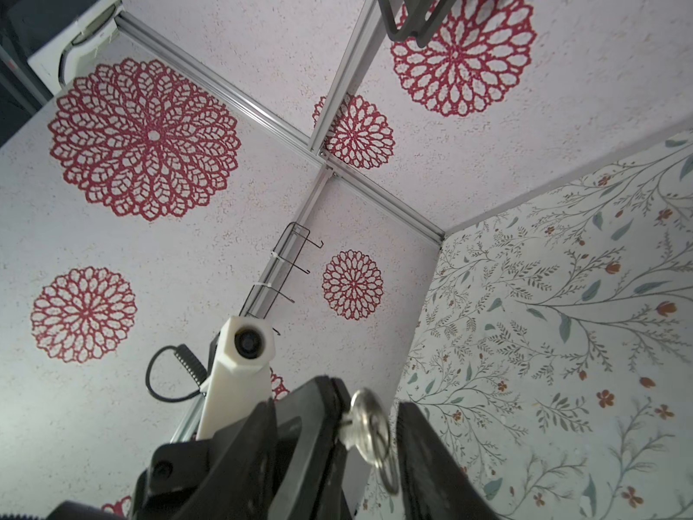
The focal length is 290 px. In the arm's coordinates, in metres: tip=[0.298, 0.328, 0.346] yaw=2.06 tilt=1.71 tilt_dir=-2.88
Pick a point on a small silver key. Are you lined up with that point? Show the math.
Small silver key: pixel (364, 432)
Where the gripper would land if lowered straight down: (352, 429)
Gap right in the picture ≈ 0.003 m
Gap up in the picture ≈ -0.004 m
Picture right, in the arm's axes = (cos(yaw), sin(yaw)) = (cos(2.06), sin(2.06)) = (-0.470, 0.883)
Picture up, in the arm's axes = (-sin(yaw), cos(yaw)) = (-0.883, -0.470)
Move = gap right * picture right + gap up * picture up = 0.003 * (-0.470, 0.883) + (-0.004) * (-0.883, -0.470) = (0.002, 0.005) m
Goal = tip + move = (0.298, 0.328) + (0.002, 0.005) = (0.300, 0.333) m
Length of the move = sqrt(0.002^2 + 0.005^2) = 0.005 m
Lined up (within 0.02 m)? 0.005 < 0.02, so yes
